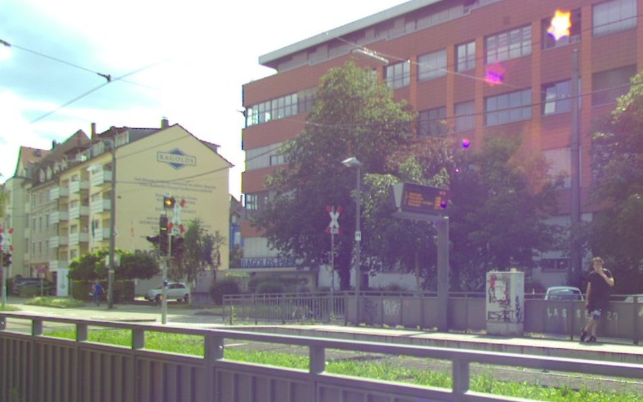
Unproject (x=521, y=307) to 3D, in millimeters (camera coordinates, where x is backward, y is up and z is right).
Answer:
(-14441, -2292, 4485)

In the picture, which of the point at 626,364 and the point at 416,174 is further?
the point at 416,174

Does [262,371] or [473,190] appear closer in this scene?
[262,371]

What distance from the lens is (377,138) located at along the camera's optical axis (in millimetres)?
34955

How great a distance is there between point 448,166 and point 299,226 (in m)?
9.69

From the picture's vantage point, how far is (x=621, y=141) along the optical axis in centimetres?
2507

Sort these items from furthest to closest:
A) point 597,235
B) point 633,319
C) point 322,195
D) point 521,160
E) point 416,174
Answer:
point 322,195 → point 521,160 → point 416,174 → point 597,235 → point 633,319

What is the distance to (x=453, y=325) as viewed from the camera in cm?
1604

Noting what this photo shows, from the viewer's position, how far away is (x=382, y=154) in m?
35.6

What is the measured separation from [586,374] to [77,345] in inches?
475

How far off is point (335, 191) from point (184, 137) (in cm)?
4233

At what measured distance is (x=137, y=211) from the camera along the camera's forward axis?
235 feet

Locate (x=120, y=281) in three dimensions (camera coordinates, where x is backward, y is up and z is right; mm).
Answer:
(-52602, -6008, -14935)

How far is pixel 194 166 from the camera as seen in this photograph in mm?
75840

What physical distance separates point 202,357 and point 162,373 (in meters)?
2.53

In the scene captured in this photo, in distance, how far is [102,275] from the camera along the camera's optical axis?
2072 inches

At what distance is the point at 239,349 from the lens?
50.5 feet

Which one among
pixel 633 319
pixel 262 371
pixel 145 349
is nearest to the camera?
pixel 262 371

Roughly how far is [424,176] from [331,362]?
750 inches

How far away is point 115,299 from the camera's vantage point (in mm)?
51641

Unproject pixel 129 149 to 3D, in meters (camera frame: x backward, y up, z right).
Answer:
(-72.06, 4.95, -19.21)

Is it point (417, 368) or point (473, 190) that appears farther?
point (473, 190)

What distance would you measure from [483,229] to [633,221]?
9.77 metres
